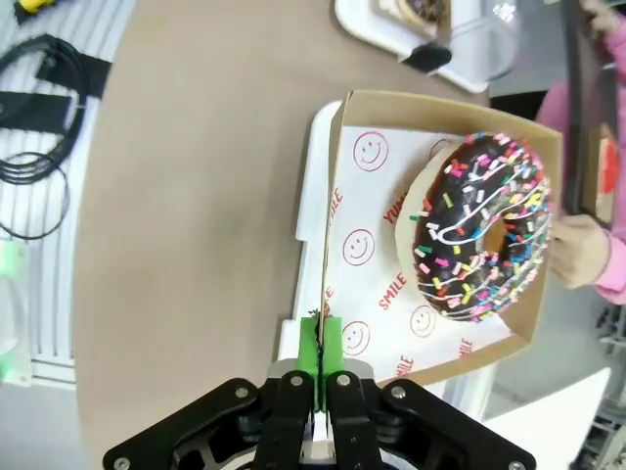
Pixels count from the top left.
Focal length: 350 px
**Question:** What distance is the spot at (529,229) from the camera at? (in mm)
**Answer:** Around 167 mm.

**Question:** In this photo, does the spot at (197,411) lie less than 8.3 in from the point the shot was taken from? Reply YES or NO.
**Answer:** YES

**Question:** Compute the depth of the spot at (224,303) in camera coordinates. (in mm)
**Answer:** Approximately 412 mm.

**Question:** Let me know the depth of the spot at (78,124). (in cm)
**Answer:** The spot at (78,124) sits about 42.3 cm away.

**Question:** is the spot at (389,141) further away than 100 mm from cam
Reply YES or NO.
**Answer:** YES

